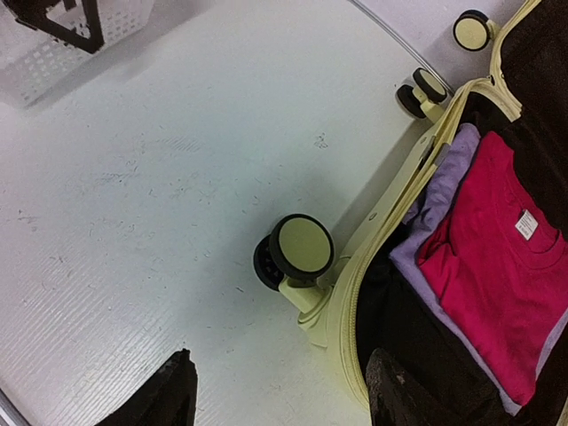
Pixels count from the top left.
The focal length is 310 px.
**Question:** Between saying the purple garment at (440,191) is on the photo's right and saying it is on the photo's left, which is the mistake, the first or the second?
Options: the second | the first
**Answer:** the second

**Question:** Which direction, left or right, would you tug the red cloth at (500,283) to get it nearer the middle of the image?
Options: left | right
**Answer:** left

